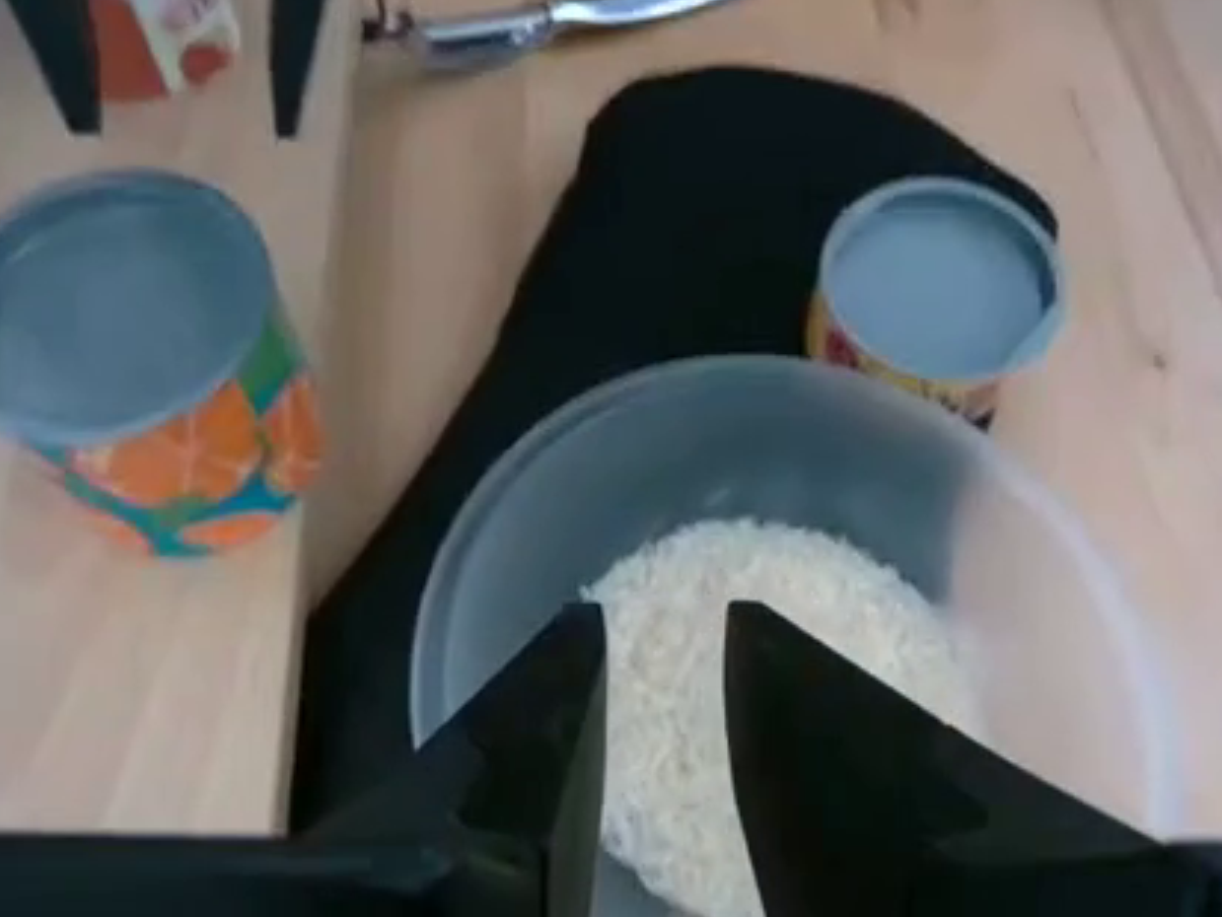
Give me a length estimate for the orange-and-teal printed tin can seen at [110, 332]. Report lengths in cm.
8.2 cm or so.
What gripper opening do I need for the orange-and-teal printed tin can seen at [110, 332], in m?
0.057 m
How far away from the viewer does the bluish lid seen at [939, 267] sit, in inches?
Its depth is about 10.5 in.
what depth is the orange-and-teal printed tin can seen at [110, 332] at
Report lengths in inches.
Somewhere near 7.5 in.
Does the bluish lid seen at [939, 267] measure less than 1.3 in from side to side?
no
